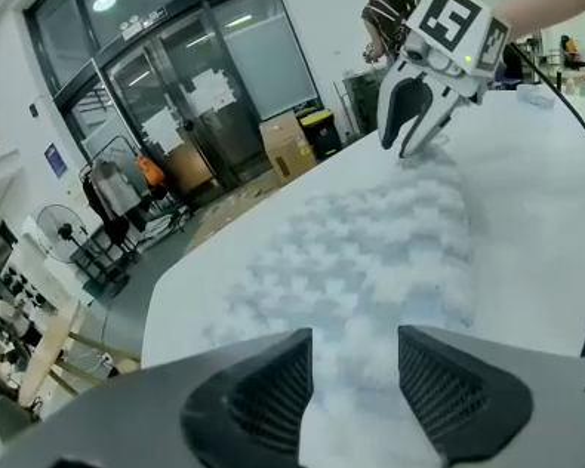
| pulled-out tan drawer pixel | not in the image |
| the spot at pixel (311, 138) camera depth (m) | 2.7 |
